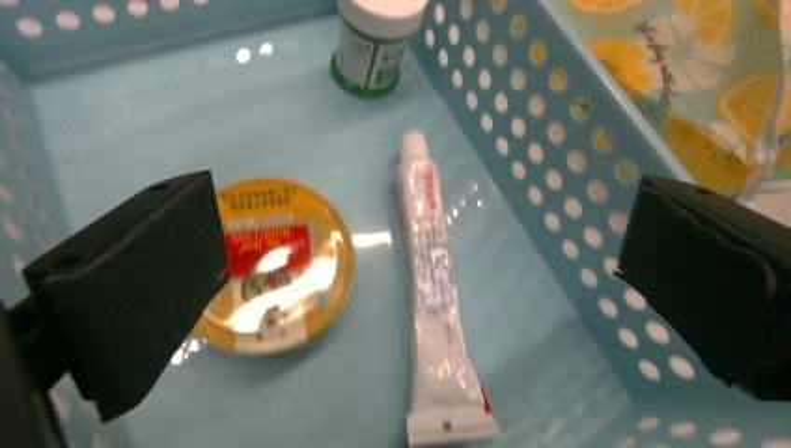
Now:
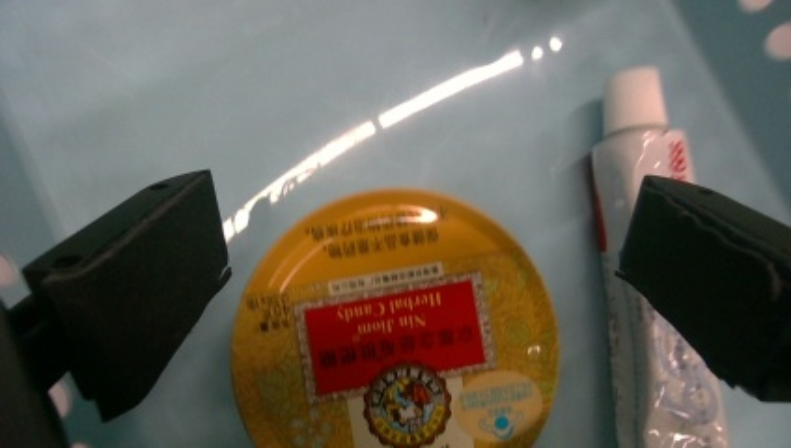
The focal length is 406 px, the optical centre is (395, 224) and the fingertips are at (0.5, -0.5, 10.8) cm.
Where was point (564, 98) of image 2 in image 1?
[385, 149]
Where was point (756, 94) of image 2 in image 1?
[486, 151]
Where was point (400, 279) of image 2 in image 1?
[268, 221]
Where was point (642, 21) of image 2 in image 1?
[430, 115]
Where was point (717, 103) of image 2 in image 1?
[474, 158]
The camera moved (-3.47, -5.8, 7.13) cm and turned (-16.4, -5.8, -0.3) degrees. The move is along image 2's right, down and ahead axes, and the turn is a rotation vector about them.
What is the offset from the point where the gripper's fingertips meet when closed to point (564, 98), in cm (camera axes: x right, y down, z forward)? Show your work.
Match in image 1: (385, 149)
Lens distortion: small
Corrected for the turn = (385, 149) rotated by (16.4, 5.8, 0.3) degrees = (428, 18)
Disparity in x = 428 - 564 = -136 px
Pixels from centre = 428 - 395 = 33 px
Depth = (focal length * move right - pixels from centre * move ahead) / disparity = (406 * (-3.47) - 33 * 7.13) / (-136) = (-1408.82 - 235.29) / (-136) = -1644.11 / (-136) = 12.1 cm
Right of the camera = (x - centre x) * depth / focal length = (564 - 395) * 12.1 / 406 = 5.0 cm
Down from the camera = (y - centre y) * depth / focal length = (98 - 224) * 12.1 / 406 = -3.8 cm
Offset = (right, down, depth) - fingertips = (5.0, -3.8, 12.1) - (0.5, -0.5, 10.8) = (4.5, -3.3, 1.3) cm
Between the fingers? no
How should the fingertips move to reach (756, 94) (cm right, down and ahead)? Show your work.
Match in image 1: (486, 151)
Lens distortion: small
Corrected for the turn = (486, 151) rotated by (16.4, 5.8, 0.3) degrees = (543, 17)
Disparity in x = 543 - 756 = -213 px
Pixels from centre = 543 - 395 = 148 px
Depth = (focal length * move right - pixels from centre * move ahead) / disparity = (406 * (-3.47) - 148 * 7.13) / (-213) = (-1408.82 - 1055.24) / (-213) = -2464.06 / (-213) = 11.6 cm
Right of the camera = (x - centre x) * depth / focal length = (756 - 395) * 11.6 / 406 = 10.3 cm
Down from the camera = (y - centre y) * depth / focal length = (94 - 224) * 11.6 / 406 = -3.7 cm
Offset = (right, down, depth) - fingertips = (10.3, -3.7, 11.6) - (0.5, -0.5, 10.8) = (9.8, -3.2, 0.8) cm
Between the fingers? no
